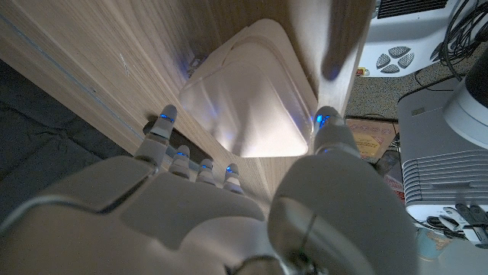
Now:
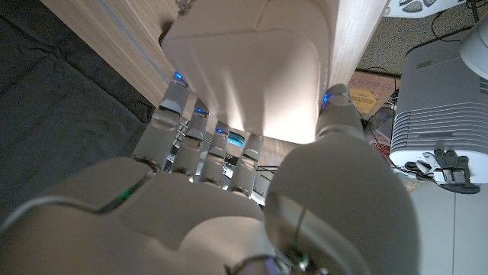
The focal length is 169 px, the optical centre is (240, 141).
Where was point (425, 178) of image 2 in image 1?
[455, 236]
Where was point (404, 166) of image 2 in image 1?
[426, 222]
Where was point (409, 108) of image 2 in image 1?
[415, 155]
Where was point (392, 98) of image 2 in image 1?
[395, 141]
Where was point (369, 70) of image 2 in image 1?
[365, 117]
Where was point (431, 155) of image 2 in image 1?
[453, 210]
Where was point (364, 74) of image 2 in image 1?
[361, 121]
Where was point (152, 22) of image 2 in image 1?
[139, 114]
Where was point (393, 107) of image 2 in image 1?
[398, 149]
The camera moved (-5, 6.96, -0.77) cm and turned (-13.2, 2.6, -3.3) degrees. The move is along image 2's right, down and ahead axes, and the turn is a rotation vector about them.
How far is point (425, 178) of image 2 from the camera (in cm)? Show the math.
Same point in image 1: (455, 236)
Lens distortion: small, but non-square pixels can throw off triangulation
Estimated depth ≈ 76.5 cm
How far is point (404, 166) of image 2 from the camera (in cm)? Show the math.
Same point in image 1: (426, 222)
Lens distortion: small, but non-square pixels can throw off triangulation
Estimated depth ≈ 80.9 cm
